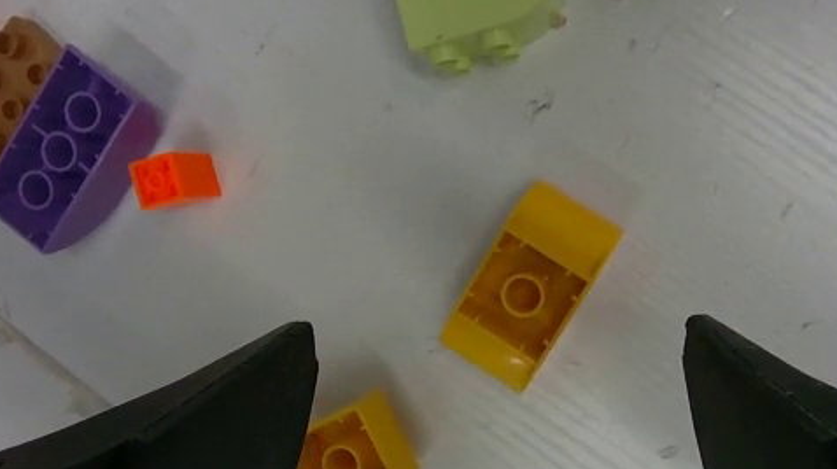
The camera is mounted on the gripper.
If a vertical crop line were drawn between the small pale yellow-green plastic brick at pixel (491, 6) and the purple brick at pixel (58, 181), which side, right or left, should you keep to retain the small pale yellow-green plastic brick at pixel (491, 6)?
right
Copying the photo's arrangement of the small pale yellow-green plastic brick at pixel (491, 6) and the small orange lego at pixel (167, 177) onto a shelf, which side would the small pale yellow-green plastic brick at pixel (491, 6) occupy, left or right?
right
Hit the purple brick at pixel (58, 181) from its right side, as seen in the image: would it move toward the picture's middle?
no
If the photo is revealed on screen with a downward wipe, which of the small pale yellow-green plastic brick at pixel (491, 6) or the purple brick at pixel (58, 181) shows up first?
the small pale yellow-green plastic brick
